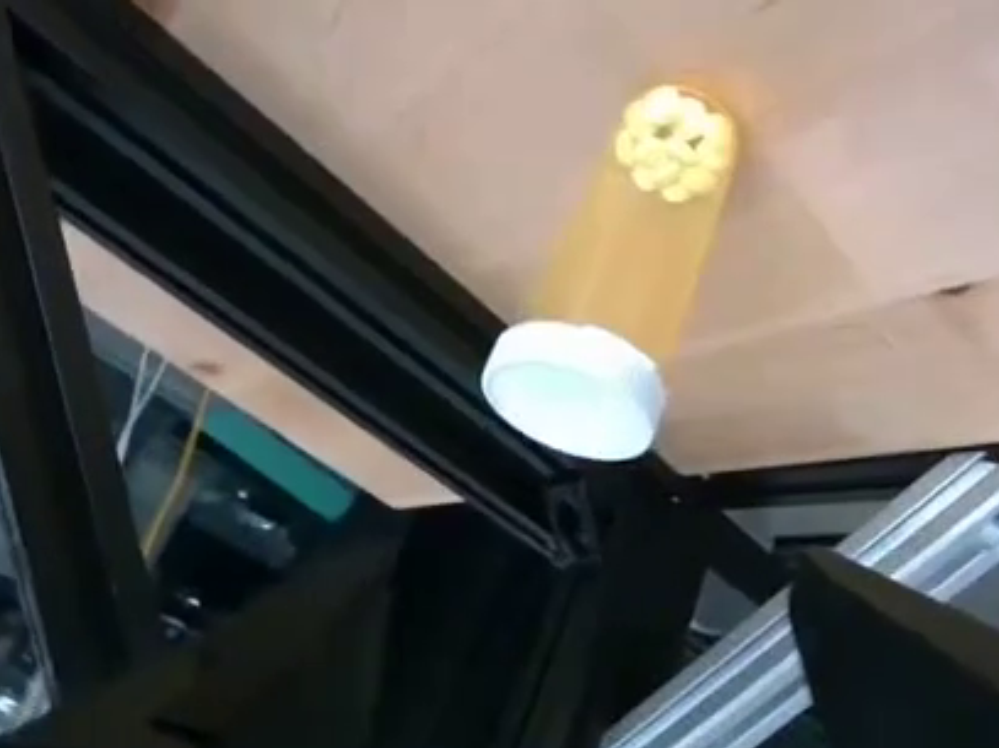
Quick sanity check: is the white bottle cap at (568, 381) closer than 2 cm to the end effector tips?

Nope.

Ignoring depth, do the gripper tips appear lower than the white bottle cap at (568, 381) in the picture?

Yep.

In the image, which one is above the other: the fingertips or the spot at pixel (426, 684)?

The fingertips.

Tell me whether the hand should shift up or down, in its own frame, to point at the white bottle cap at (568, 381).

Up.

